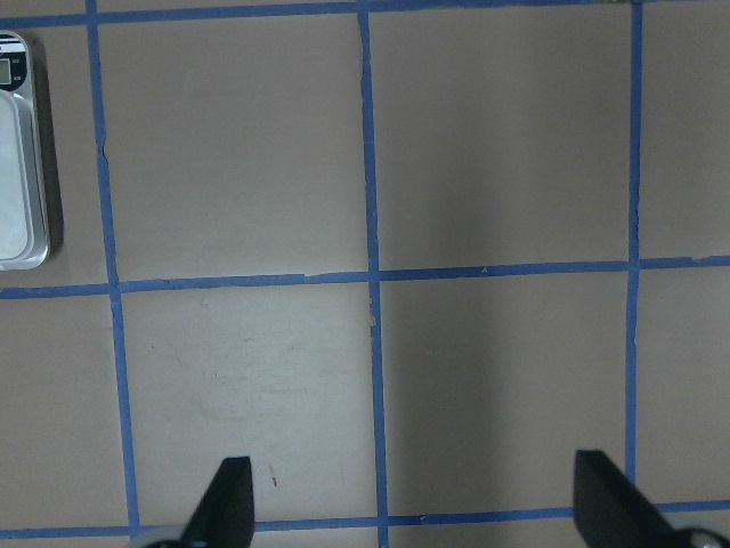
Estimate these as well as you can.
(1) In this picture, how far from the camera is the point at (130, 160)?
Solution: 47.9 centimetres
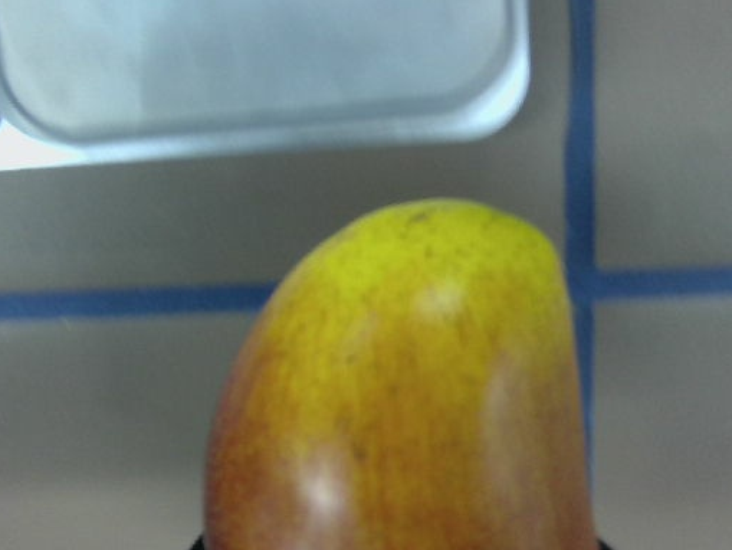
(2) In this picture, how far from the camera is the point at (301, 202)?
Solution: 22.2 centimetres
